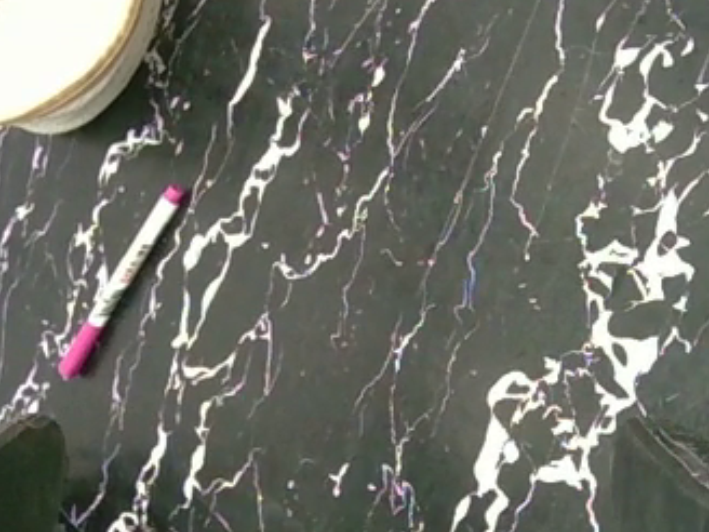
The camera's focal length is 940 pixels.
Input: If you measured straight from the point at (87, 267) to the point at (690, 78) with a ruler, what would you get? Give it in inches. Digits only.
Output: 15.1
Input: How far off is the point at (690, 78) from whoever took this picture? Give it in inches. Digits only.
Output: 13.1
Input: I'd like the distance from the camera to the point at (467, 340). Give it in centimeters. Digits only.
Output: 38.3
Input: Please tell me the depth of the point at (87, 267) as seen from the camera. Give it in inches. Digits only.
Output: 23.0
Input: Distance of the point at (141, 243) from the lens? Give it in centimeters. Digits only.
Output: 53.3
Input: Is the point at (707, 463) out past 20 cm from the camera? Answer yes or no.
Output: no
